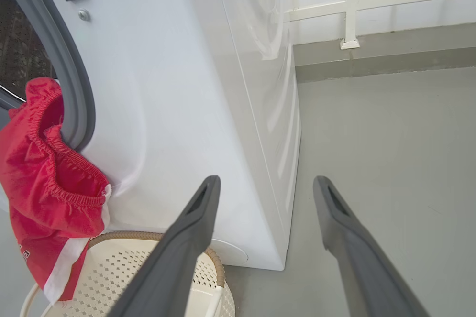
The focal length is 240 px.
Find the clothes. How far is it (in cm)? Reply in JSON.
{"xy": [44, 178], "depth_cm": 29.2}
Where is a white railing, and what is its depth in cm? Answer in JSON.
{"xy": [350, 11], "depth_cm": 88.4}
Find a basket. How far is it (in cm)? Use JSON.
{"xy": [111, 268], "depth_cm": 42.3}
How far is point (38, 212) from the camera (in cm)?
29.3
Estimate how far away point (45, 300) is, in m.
0.340
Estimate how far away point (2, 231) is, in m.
0.677
